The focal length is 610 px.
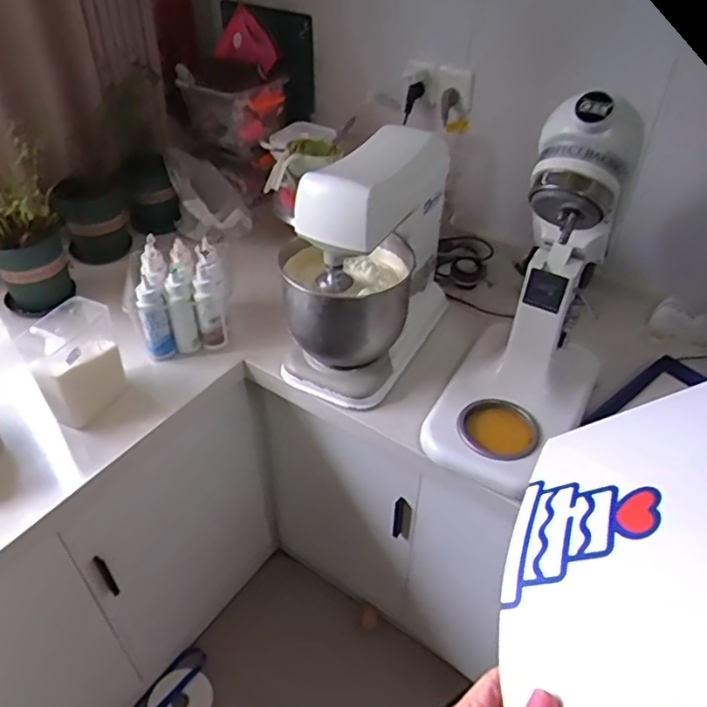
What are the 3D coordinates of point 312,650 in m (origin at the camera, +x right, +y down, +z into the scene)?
(-0.105, 0.749, 1.535)

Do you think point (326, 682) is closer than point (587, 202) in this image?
No

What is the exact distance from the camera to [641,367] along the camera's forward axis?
1.21 meters

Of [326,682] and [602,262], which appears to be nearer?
[602,262]

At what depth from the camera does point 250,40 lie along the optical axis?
54.48 inches

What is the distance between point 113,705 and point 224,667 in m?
0.26

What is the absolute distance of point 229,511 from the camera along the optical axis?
1481 millimetres

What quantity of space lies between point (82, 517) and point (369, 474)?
660 millimetres

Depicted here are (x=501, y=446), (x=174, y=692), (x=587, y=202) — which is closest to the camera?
(x=587, y=202)

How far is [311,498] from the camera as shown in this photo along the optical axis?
1398 mm

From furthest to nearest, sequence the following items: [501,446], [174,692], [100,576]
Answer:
1. [174,692]
2. [100,576]
3. [501,446]

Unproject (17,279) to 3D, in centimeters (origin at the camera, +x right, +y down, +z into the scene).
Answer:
(-68.4, -15.0, 124.2)

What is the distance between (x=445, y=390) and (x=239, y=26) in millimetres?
977

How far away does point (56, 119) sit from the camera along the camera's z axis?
1.32m

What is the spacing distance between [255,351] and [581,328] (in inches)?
23.94

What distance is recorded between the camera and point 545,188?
801 mm

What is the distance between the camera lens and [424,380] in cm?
112.0

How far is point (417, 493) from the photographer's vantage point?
114.7cm

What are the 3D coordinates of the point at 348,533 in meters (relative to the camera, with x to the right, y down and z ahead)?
(-0.011, 0.411, 1.389)

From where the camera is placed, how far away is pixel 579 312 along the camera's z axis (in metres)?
1.01

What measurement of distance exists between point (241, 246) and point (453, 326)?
0.64 metres

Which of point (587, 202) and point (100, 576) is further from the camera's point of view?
point (100, 576)

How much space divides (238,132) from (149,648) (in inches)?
49.75
